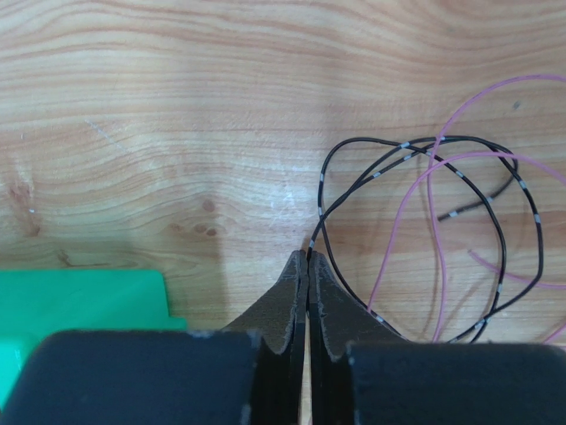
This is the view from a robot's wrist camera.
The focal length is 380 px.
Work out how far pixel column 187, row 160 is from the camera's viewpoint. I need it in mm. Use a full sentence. From the viewpoint of this photo, pixel column 187, row 160 is 161mm away.
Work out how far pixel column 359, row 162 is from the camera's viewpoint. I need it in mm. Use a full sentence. From the viewpoint of this photo, pixel column 359, row 162 is 145mm away.
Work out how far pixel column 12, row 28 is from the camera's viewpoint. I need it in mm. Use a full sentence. From the viewpoint of this photo, pixel column 12, row 28 is 169mm away.
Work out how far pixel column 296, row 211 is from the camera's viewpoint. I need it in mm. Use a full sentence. From the viewpoint of this photo, pixel column 296, row 211 is 154mm away.
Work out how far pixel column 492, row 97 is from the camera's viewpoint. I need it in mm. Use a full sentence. From the viewpoint of this photo, pixel column 492, row 97 is 130mm away.
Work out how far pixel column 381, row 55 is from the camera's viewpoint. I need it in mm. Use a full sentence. From the viewpoint of this photo, pixel column 381, row 55 is 136mm away.
